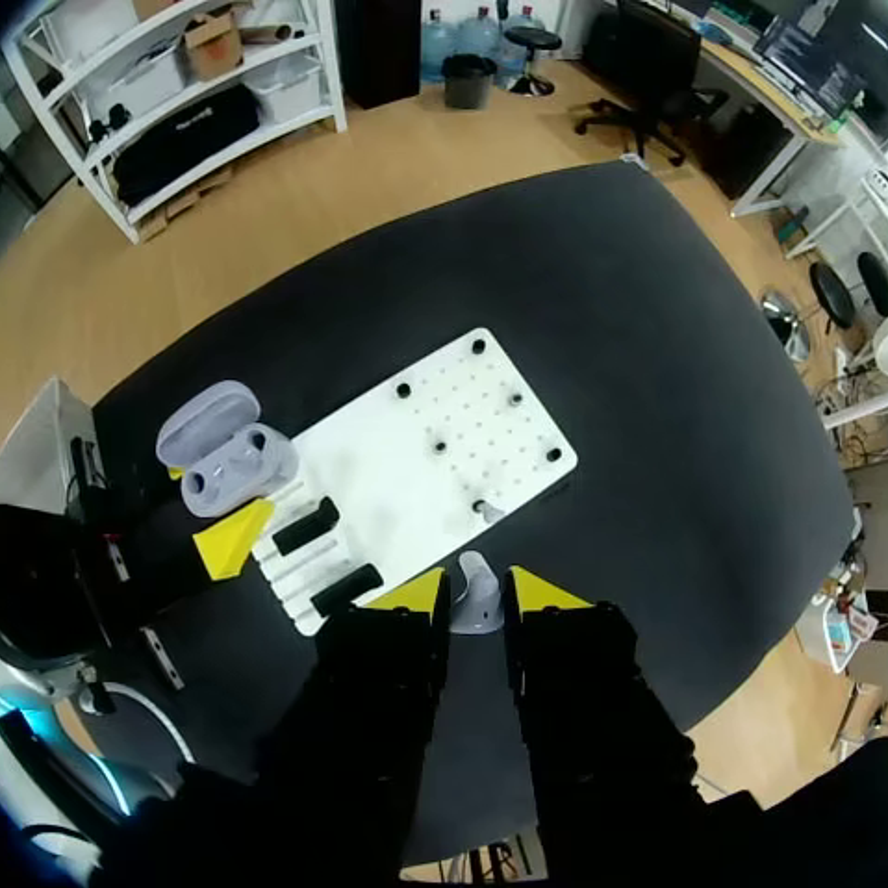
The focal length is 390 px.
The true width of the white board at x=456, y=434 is 15.7 cm.
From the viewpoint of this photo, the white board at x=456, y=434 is 34.4 cm away.
